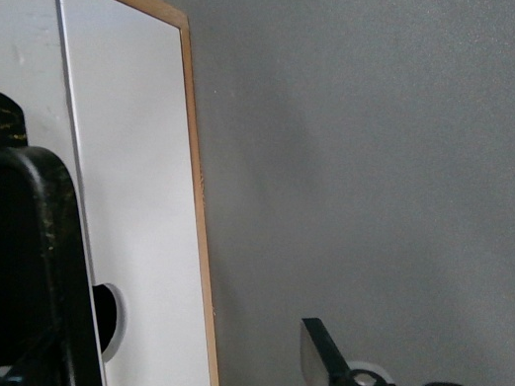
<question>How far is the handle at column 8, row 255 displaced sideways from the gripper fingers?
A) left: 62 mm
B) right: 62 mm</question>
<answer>A)</answer>
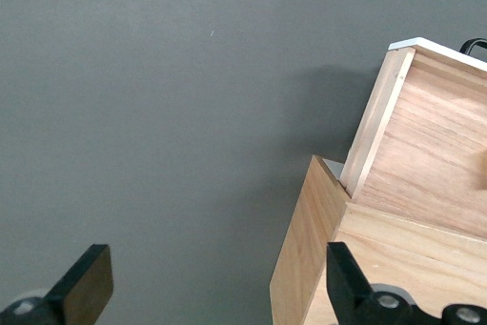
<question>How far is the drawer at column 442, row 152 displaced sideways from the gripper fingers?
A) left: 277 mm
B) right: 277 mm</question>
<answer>B)</answer>
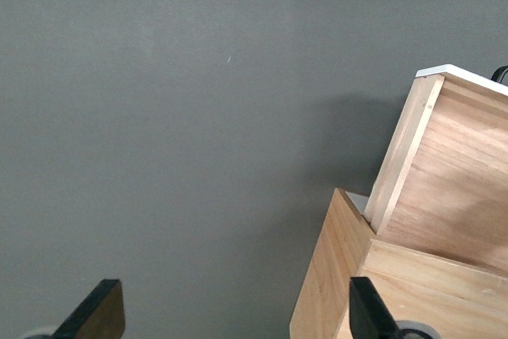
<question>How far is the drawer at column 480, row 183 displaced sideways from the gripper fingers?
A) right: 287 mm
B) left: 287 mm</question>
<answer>A)</answer>
